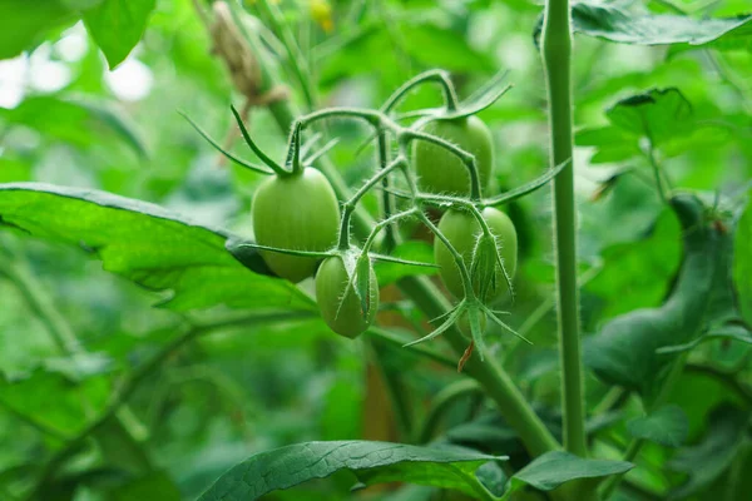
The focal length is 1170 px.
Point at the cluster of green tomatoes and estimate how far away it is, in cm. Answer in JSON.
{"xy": [429, 183], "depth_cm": 39.3}
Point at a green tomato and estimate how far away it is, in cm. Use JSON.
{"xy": [295, 221], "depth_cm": 36.4}
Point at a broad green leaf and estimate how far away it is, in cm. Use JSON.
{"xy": [667, 320], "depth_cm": 43.6}
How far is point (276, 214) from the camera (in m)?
0.365
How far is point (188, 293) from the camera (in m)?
0.412
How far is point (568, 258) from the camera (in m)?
0.388
